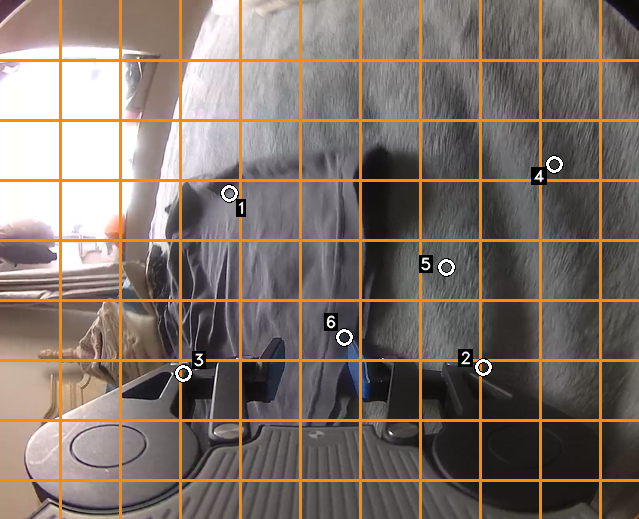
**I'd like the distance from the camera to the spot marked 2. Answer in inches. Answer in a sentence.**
The picture puts the spot marked 2 at a depth of 4.1 inches.

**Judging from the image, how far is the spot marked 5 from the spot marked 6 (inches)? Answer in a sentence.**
The segment joining the spot marked 5 and the spot marked 6 has a length of 3.0 inches.

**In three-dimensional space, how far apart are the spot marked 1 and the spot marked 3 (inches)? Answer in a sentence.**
A string stretched from the spot marked 1 to the spot marked 3 would measure 9.9 inches.

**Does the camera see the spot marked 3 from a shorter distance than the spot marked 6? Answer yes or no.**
Yes

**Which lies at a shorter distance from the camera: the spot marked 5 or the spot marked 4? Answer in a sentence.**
The nearer to the camera, of the spot marked 5 and the spot marked 4, is the spot marked 4.

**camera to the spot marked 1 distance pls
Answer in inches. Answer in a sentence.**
In camera coordinates, the spot marked 1 has a depth of 11.7 inches.

